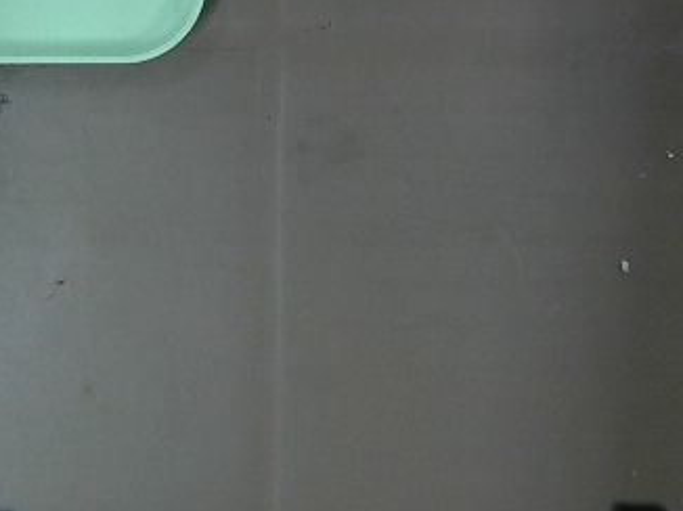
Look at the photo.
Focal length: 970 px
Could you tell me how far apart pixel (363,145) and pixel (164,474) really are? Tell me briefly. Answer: roughly 178mm
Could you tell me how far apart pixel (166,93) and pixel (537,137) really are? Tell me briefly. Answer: roughly 163mm
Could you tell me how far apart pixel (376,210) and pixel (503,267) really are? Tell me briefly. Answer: roughly 64mm
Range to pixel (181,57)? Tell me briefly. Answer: Its depth is about 407mm.
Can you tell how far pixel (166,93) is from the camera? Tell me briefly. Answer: It's 410mm away.
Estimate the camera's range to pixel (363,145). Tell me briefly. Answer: About 427mm.
